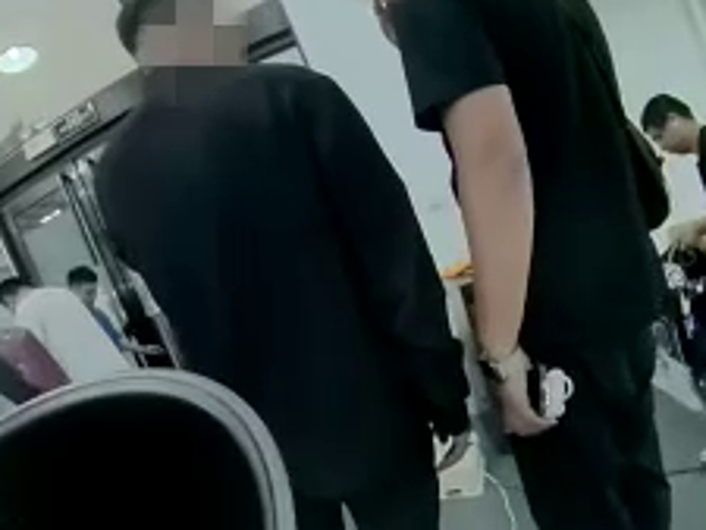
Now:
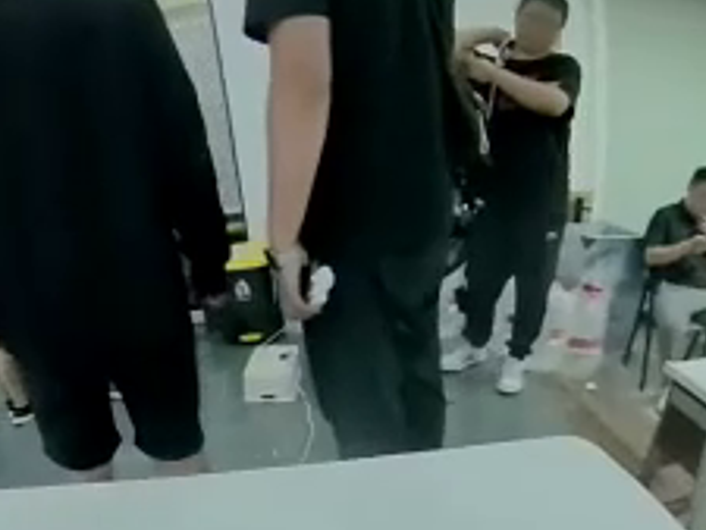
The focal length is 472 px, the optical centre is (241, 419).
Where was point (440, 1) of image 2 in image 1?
[600, 49]
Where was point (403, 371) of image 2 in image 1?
[625, 465]
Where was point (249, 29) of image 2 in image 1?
[420, 118]
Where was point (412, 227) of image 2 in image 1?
[629, 310]
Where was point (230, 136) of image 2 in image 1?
hidden
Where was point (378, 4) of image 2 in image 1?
[552, 63]
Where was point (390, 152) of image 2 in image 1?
[595, 227]
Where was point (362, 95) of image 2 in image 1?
[556, 170]
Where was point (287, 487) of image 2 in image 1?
out of view
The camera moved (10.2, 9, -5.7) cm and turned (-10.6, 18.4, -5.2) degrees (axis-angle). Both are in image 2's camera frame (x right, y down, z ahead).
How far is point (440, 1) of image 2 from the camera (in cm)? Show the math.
In image 1: (600, 49)
Lens distortion: too large to triangulate
Depth ≈ 64.1 cm
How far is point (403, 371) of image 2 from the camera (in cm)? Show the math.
In image 1: (625, 465)
Lens distortion: too large to triangulate
Depth ≈ 103.1 cm
